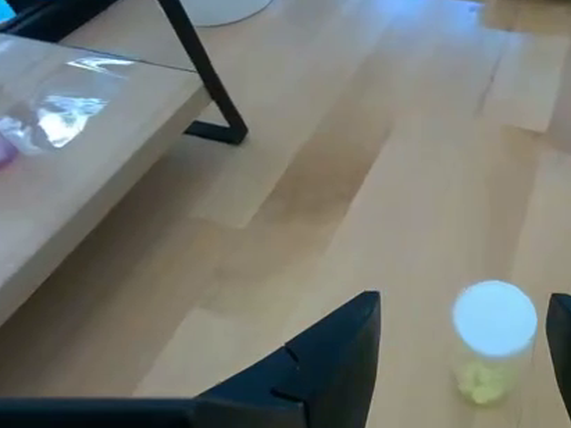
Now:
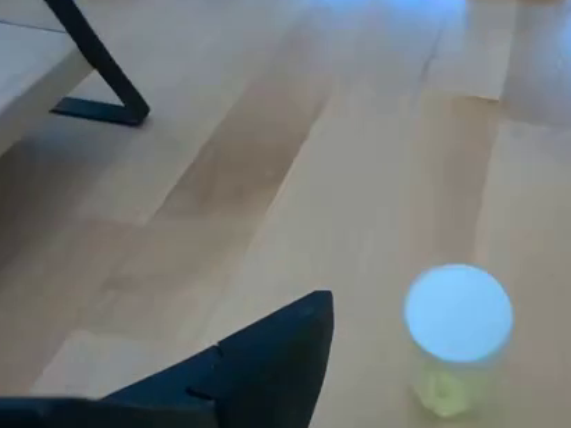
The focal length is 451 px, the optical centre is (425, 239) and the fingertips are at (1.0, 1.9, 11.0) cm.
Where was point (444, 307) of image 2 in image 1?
[482, 312]
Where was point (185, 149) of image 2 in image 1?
[276, 165]
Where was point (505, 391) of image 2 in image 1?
[531, 386]
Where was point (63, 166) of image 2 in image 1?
[185, 176]
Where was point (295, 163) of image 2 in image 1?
[366, 181]
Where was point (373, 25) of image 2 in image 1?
[436, 58]
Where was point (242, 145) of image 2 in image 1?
[322, 162]
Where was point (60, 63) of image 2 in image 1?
[190, 97]
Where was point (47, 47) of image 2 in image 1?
[180, 86]
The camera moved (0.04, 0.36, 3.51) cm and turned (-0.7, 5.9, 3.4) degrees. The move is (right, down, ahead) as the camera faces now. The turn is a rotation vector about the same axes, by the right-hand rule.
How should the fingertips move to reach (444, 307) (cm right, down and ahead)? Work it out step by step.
In image 1: (482, 312)
Lens distortion: small
Without the rotation = (482, 312) rotated by (0.7, -5.9, -3.4) degrees = (439, 304)
Shift in x = 439 − 444 = -5 px, too small to triangulate
Depth ≈ 11.1 cm
Right of the camera = (x − centre x) × depth / focal length = (444 − 425) × 11.1 / 451 = 0.5 cm
Down from the camera = (y − centre y) × depth / focal length = (307 − 239) × 11.1 / 451 = 1.7 cm
From the fingertips = (right, down, depth) − fingertips = (0.5, 1.7, 11.1) − (1.0, 1.9, 11.0) = (-0.5, -0.2, 0.1) cm
If I closed now, would that point be between the fingertips? yes
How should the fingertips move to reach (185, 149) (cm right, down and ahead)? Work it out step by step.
In image 1: (276, 165)
Lens distortion: small
Without the rotation = (276, 165) rotated by (0.7, -5.9, -3.4) degrees = (218, 167)
Shift in x = 218 − 185 = 33 px
Pixels from centre = 218 − 425 = -207 px
Depth = (focal length × move right − pixels from centre × move ahead) / shift = (451 × 0.04 − (-207) × 3.51) / 33 = (18.04 − (-726.57)) / 33 = 744.61 / 33 = 22.6 cm
Right of the camera = (x − centre x) × depth / focal length = (185 − 425) × 22.6 / 451 = -12.0 cm
Down from the camera = (y − centre y) × depth / focal length = (149 − 239) × 22.6 / 451 = -4.5 cm
From the fingertips = (right, down, depth) − fingertips = (-12.0, -4.5, 22.6) − (1.0, 1.9, 11.0) = (-13.0, -6.4, 11.6) cm
If I closed now, would that point be between the fingertips? no
